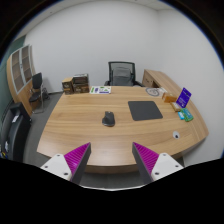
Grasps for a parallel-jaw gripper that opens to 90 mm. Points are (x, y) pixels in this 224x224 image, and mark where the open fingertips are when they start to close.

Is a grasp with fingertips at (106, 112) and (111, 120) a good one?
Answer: No

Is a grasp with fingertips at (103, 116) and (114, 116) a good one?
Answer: Yes

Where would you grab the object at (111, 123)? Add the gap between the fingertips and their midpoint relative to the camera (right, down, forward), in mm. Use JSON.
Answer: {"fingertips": [[103, 116], [116, 120]], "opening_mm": 88, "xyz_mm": [-15, 46, 562]}

